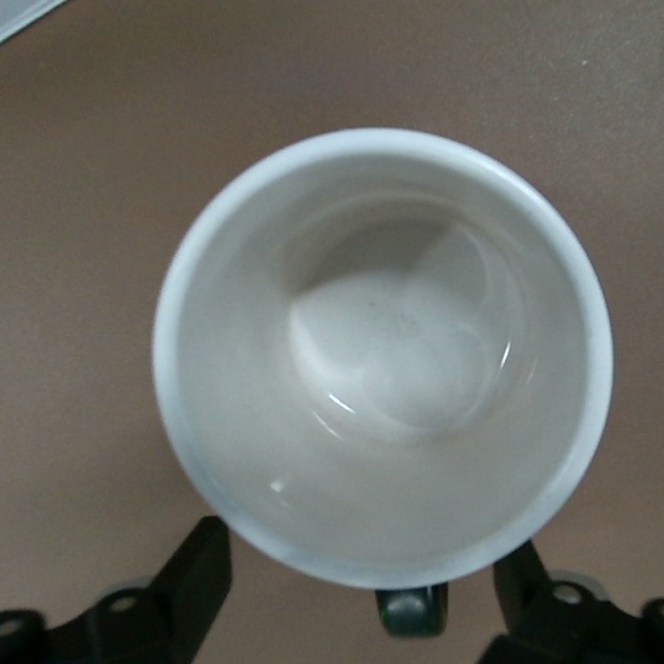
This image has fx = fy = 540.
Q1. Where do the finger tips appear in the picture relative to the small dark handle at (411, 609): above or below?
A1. above

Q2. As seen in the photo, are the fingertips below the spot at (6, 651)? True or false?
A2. false

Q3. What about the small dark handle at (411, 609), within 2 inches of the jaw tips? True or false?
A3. true

